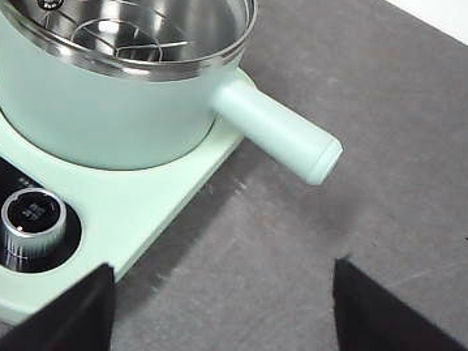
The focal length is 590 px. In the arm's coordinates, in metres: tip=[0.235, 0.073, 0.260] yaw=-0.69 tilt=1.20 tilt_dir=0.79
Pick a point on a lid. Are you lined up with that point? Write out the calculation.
Lid: pixel (167, 28)
Spot straight below the gripper: below the picture
Offset right in the picture ≈ -0.011 m
Offset up in the picture ≈ 0.293 m
Picture right, in the arm's axes = (cos(yaw), sin(yaw)) = (cos(-0.69), sin(-0.69)) = (0.771, -0.637)
Picture up, in the arm's axes = (-sin(yaw), cos(yaw)) = (0.637, 0.771)
Move = offset right × picture right + offset up × picture up = -0.011 × (0.771, -0.637) + 0.293 × (0.637, 0.771) = (0.178, 0.233) m
New position = tip + move = (0.235, 0.073) + (0.178, 0.233) = (0.413, 0.306) m
Length of the move = √(0.178² + 0.233²) = 0.293 m
Lined up (within 0.02 m)? 0.293 ≥ 0.02, so no
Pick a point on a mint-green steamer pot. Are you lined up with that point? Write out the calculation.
Mint-green steamer pot: pixel (115, 67)
Spot straight below the gripper: below the picture
Offset right in the picture ≈ -0.038 m
Offset up in the picture ≈ 0.179 m
Picture right, in the arm's axes = (cos(yaw), sin(yaw)) = (cos(-0.69), sin(-0.69)) = (0.771, -0.637)
Picture up, in the arm's axes = (-sin(yaw), cos(yaw)) = (0.637, 0.771)
Move = offset right × picture right + offset up × picture up = -0.038 × (0.771, -0.637) + 0.179 × (0.637, 0.771) = (0.085, 0.162) m
New position = tip + move = (0.235, 0.073) + (0.085, 0.162) = (0.320, 0.235) m
Length of the move = √(0.085² + 0.162²) = 0.183 m
Lined up (within 0.02 m)? 0.183 ≥ 0.02, so no
